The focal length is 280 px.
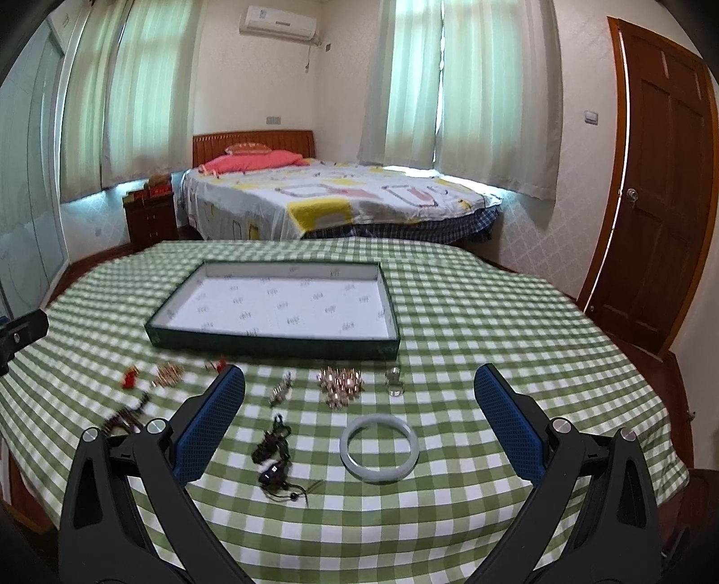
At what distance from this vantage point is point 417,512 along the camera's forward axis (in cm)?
15.9

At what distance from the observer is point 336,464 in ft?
0.659

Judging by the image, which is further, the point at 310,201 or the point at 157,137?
the point at 157,137

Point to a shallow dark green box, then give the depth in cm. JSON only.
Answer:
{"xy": [270, 344], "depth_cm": 29.7}

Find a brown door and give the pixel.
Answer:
(661, 180)

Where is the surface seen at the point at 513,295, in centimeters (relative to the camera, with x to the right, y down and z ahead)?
(30.5, 1.2, 48.9)

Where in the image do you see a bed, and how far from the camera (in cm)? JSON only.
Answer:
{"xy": [337, 198], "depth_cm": 85.6}

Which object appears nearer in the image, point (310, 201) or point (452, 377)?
point (452, 377)

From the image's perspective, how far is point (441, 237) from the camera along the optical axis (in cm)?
128.7

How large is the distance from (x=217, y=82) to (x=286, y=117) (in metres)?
0.902

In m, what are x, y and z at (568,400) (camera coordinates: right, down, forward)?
(0.260, 0.139, 0.252)

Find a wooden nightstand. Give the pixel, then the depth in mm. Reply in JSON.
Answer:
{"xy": [151, 220], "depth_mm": 1744}

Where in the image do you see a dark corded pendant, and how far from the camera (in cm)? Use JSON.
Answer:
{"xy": [274, 454], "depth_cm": 20.3}

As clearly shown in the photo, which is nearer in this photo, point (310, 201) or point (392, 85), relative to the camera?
point (310, 201)

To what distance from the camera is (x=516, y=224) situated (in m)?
1.576

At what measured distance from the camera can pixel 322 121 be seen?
104.27 inches

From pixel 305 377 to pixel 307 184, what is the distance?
3.253 ft

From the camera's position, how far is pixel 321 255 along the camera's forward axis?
568mm

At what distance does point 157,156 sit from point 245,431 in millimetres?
2650

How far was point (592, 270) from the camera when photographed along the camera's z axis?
4.111 feet

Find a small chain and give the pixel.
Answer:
(281,389)

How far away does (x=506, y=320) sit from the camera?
408 mm

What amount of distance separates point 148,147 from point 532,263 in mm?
3200
